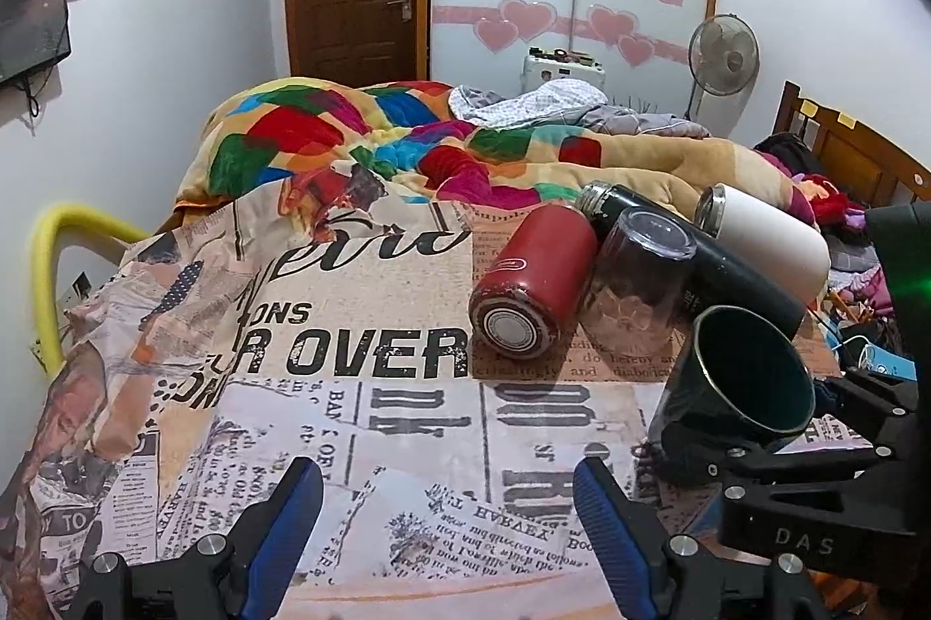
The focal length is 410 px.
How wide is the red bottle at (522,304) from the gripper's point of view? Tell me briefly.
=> From the image, the width of the red bottle at (522,304) is estimated at 56 mm.
